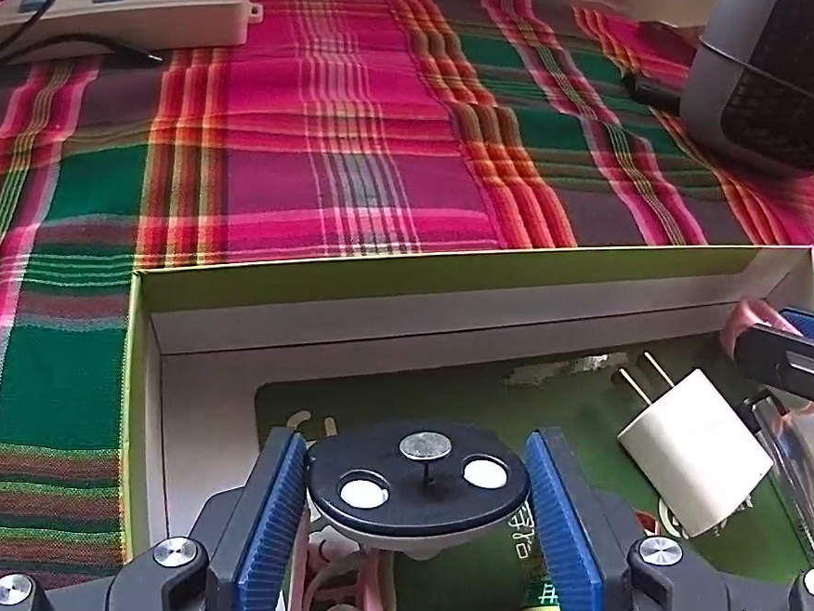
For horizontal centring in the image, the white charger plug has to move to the left.
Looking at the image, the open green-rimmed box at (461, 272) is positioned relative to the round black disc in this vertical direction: up.
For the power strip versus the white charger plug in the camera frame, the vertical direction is up.
